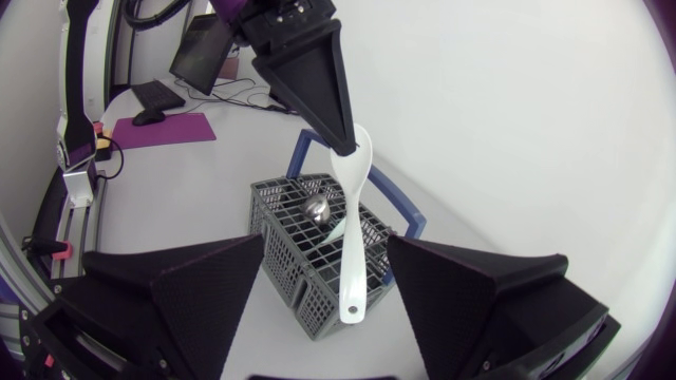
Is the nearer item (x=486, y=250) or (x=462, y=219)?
(x=486, y=250)

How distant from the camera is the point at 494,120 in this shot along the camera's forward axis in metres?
0.57

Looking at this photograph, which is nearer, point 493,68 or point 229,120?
point 493,68

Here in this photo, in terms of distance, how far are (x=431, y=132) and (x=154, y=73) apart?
4.24 meters

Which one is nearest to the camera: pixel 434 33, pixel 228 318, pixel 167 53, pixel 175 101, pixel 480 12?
pixel 228 318

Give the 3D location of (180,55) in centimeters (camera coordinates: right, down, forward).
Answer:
(-83.6, -69.2, 103.5)

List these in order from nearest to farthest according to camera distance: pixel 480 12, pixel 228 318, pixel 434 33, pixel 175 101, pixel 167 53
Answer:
pixel 228 318 → pixel 480 12 → pixel 434 33 → pixel 175 101 → pixel 167 53

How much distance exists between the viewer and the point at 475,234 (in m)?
0.62

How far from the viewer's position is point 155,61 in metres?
2.87

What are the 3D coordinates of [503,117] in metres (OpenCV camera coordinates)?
(0.506, -0.175, 0.544)

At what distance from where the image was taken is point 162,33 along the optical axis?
2662 mm

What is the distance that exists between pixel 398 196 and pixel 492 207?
57.1cm

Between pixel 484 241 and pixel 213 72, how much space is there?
1119 mm

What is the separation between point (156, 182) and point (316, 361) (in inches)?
18.42

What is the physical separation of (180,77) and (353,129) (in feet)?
4.08

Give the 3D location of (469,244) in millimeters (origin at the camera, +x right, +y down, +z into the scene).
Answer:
(394, 186, 570)

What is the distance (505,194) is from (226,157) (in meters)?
0.80

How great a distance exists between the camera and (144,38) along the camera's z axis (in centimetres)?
254.9

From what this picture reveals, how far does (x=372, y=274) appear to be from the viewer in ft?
0.82

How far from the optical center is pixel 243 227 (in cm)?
41.7

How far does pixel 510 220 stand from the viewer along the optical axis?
1.814 ft

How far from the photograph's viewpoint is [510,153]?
54.2cm

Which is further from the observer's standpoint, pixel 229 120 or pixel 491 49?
pixel 229 120
